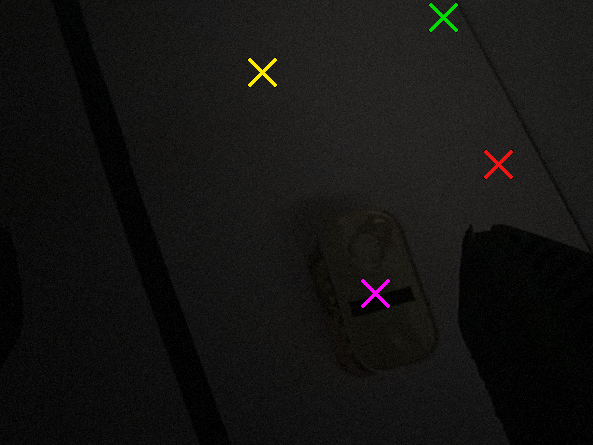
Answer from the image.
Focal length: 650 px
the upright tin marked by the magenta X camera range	16 inches
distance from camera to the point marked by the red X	20 inches
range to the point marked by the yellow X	19 inches
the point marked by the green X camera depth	21 inches
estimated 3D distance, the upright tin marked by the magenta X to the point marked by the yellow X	8 inches
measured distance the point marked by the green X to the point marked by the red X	5 inches
